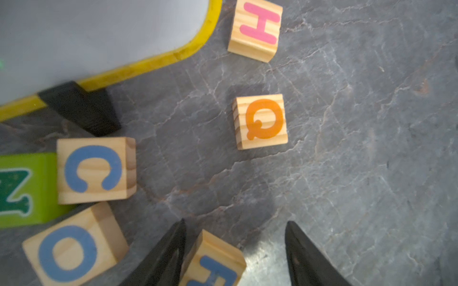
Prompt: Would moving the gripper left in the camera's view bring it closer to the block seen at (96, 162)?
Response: Yes.

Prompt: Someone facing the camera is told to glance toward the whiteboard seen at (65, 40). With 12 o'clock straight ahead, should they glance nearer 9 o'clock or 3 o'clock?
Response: 3 o'clock.

